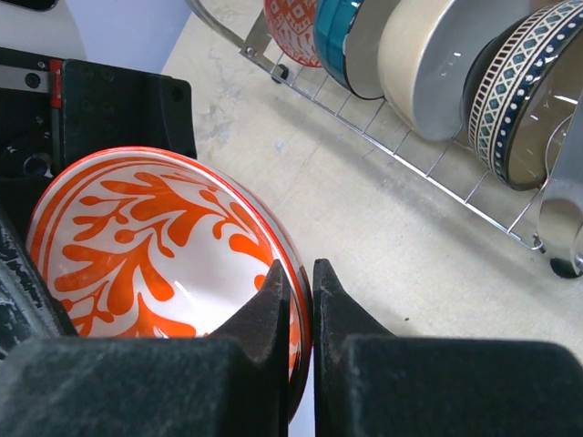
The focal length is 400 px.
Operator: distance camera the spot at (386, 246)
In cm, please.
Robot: 37.4 cm
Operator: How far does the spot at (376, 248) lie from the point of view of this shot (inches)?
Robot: 15.0 in
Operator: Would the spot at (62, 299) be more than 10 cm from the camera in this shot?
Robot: Yes
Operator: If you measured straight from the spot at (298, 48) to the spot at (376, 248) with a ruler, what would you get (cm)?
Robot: 20.0 cm
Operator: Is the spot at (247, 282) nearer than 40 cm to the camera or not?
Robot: Yes
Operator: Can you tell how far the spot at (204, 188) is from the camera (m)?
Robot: 0.150 m
